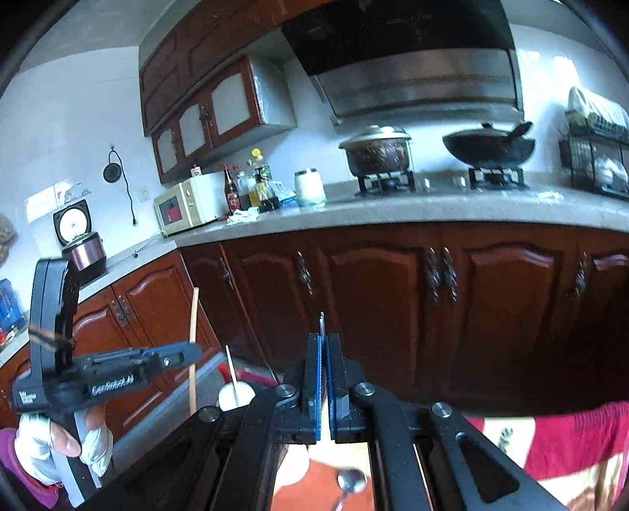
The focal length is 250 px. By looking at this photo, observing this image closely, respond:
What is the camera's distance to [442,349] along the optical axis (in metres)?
0.64

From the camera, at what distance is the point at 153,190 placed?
147.8 centimetres

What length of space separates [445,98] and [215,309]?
147.9 centimetres

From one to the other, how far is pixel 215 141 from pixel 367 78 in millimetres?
817

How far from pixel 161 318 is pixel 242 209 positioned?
0.70 m

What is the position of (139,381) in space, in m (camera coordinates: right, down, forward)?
(-0.107, 0.073, 0.106)

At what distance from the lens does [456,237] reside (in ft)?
1.70

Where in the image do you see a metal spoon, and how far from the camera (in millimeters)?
[348, 484], 224 millimeters

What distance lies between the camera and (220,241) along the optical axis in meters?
0.95

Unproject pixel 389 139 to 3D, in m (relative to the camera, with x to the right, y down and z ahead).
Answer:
(0.229, -0.364, 0.679)

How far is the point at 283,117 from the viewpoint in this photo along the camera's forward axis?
109.4 cm

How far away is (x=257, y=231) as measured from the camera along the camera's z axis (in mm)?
807

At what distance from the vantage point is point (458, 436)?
0.158 feet

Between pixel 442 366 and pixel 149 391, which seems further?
pixel 149 391

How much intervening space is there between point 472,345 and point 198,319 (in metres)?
1.30

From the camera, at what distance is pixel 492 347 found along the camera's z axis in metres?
0.55

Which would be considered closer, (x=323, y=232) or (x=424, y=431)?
(x=424, y=431)

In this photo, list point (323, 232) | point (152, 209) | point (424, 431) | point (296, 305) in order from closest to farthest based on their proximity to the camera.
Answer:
point (424, 431), point (323, 232), point (296, 305), point (152, 209)

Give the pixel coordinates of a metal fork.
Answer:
[322, 321]

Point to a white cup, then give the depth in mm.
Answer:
(236,395), 274 mm
